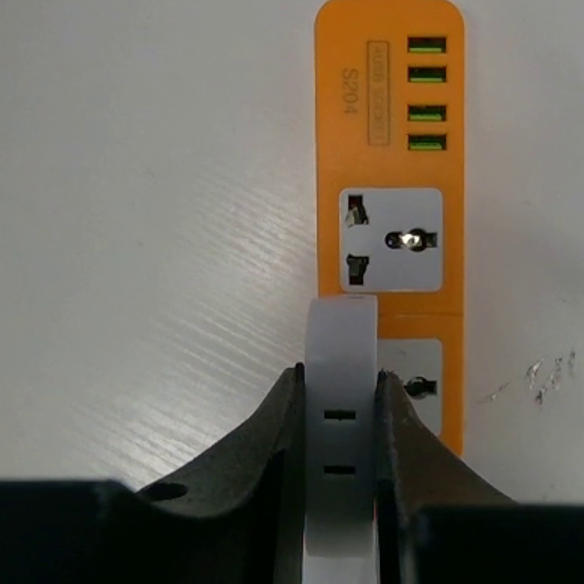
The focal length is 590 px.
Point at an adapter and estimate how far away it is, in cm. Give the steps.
Pixel: (389, 54)
Endpoints: (319, 225), (463, 225)
Span in the image = 463 - 319 = 144 px
Physical span ≈ 4.9 cm
Distance = focal length × physical span / span in the image = 590 × 4.9 / 144 = 20.1 cm
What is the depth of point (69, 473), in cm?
22.2
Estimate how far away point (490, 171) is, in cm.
22.2
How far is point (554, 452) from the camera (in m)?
0.23
